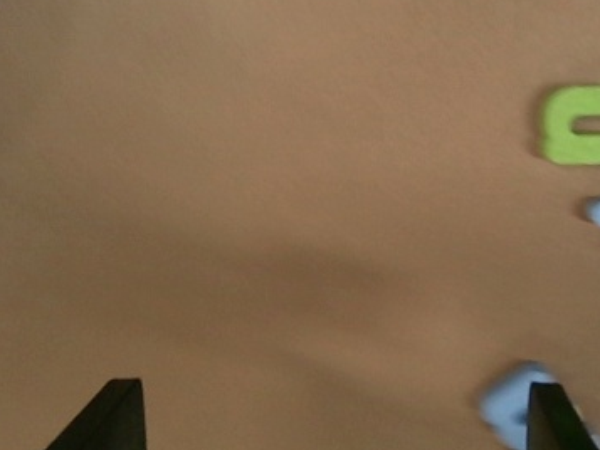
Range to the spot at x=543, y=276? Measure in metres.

0.200 metres.

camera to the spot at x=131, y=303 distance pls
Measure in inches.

8.6 inches.

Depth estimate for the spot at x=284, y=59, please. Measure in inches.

7.7 inches.

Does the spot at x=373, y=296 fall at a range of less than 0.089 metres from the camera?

No.

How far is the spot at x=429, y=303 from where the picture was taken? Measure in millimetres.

207 millimetres.

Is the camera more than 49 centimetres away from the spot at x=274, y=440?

No.

